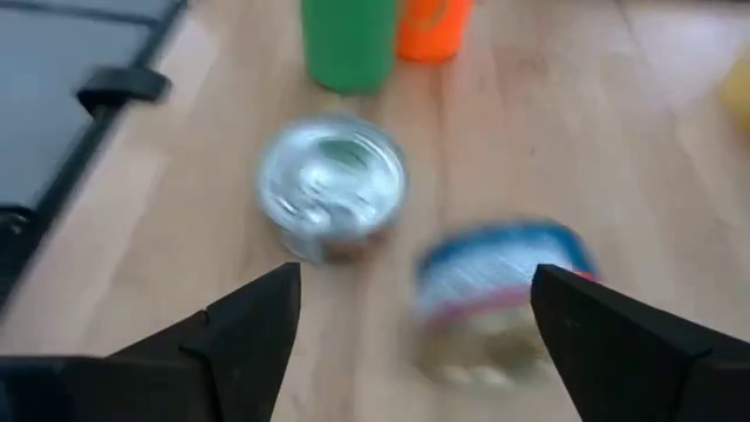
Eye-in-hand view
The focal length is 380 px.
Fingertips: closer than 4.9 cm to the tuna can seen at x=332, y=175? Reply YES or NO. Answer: NO
